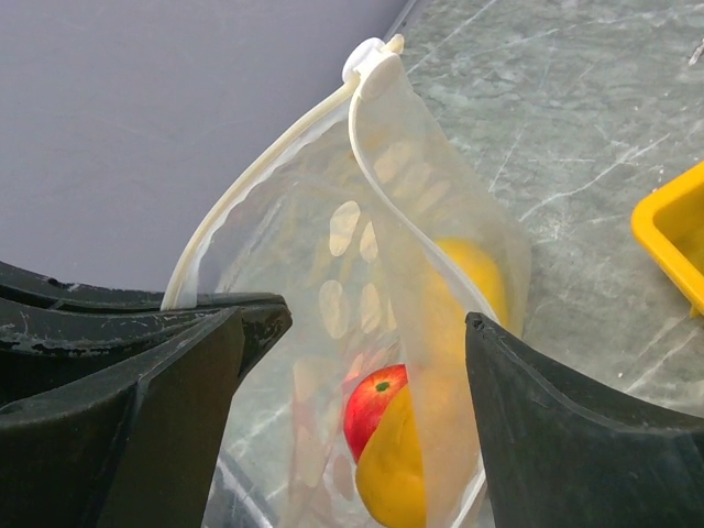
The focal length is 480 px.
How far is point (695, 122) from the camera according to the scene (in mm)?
338

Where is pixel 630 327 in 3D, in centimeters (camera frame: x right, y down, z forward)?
(18.9, 4.3, 31.4)

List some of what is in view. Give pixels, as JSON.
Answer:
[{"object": "white slider", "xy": [371, 57]}, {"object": "zipper", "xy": [246, 174]}]

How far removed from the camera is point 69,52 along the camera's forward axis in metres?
0.382

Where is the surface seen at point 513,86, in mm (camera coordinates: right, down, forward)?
(147, -162, 427)

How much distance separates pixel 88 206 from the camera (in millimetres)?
440

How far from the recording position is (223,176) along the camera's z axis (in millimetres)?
518

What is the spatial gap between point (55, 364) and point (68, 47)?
0.356 metres

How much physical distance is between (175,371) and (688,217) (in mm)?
309

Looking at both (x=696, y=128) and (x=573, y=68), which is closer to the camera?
(x=696, y=128)

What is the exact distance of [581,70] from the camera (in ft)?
1.308

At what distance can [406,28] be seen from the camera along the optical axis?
530mm

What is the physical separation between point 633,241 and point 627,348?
77 millimetres

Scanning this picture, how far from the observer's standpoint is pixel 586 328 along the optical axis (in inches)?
12.90

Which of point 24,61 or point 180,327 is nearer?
point 180,327

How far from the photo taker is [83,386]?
3.48 inches

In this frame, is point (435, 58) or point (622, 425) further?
point (435, 58)

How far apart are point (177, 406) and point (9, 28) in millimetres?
385
